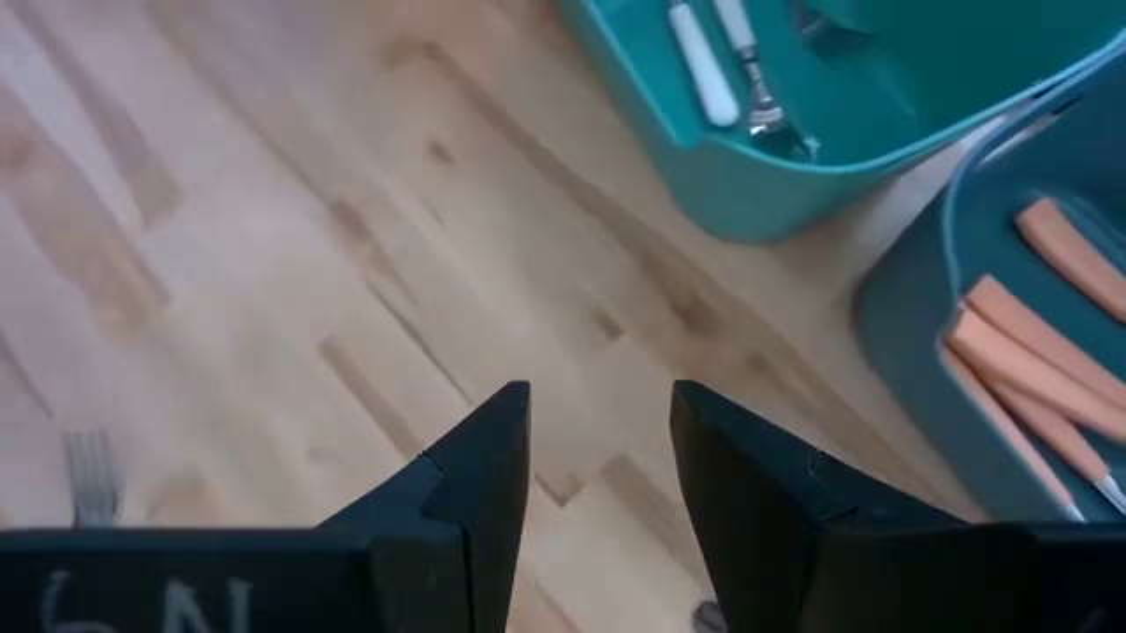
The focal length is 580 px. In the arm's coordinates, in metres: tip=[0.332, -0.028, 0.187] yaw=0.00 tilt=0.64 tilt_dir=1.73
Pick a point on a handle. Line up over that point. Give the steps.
Handle: at (713, 88)
Going straight down, the gripper lands at: (626, 451)
Gap right in the image ~ 0.056 m
Gap up in the image ~ 0.204 m
Image right, in the arm's axes = (cos(yaw), sin(yaw)) = (cos(0.00), sin(0.00)) = (1.000, 0.000)
Image up, in the arm's axes = (-sin(yaw), cos(yaw)) = (0.000, 1.000)
Move = gap right * image right + gap up * image up = 0.056 * (1.000, 0.000) + 0.204 * (0.000, 1.000) = (0.056, 0.204) m
New position = tip + move = (0.332, -0.028) + (0.056, 0.204) = (0.388, 0.176) m
Distance to move = sqrt(0.056**2 + 0.204**2) = 0.212 m
Already lined up (within 0.02 m)? 0.212 >= 0.02, so no
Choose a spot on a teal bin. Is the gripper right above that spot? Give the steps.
Teal bin: at (889, 85)
Going straight down, the gripper lands at: (626, 451)
Gap right in the image ~ 0.159 m
Gap up in the image ~ 0.207 m
Image right, in the arm's axes = (cos(yaw), sin(yaw)) = (cos(0.00), sin(0.00)) = (1.000, 0.000)
Image up, in the arm's axes = (-sin(yaw), cos(yaw)) = (0.000, 1.000)
Move = gap right * image right + gap up * image up = 0.159 * (1.000, 0.000) + 0.207 * (0.000, 1.000) = (0.159, 0.207) m
New position = tip + move = (0.332, -0.028) + (0.159, 0.207) = (0.491, 0.179) m
Distance to move = sqrt(0.159**2 + 0.207**2) = 0.261 m
Lined up (within 0.02 m)? 0.261 >= 0.02, so no
